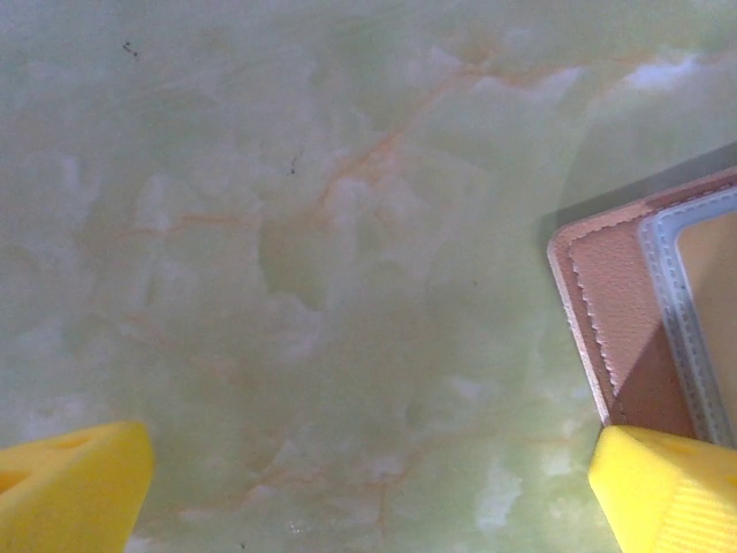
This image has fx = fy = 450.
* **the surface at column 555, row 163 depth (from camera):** 91 mm
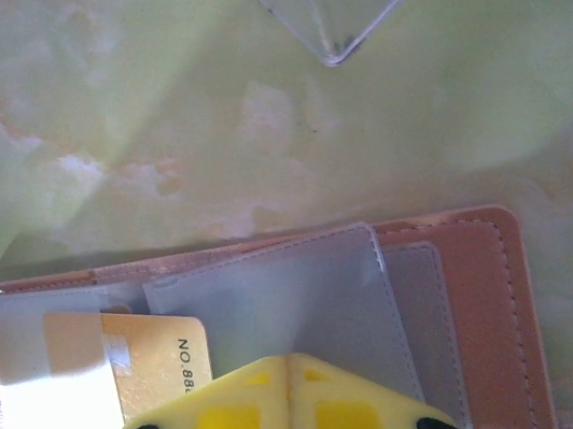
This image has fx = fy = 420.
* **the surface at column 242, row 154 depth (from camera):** 101 mm
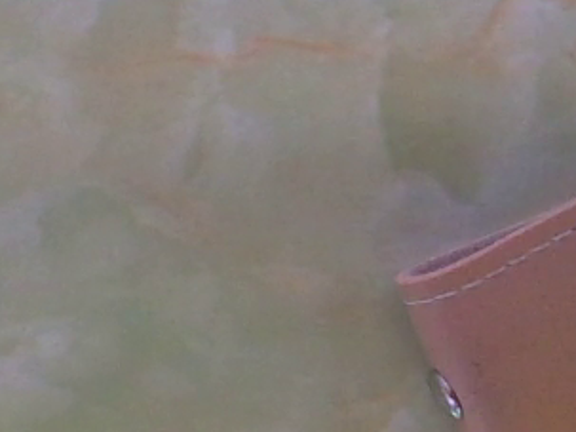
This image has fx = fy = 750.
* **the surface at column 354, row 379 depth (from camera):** 99 mm
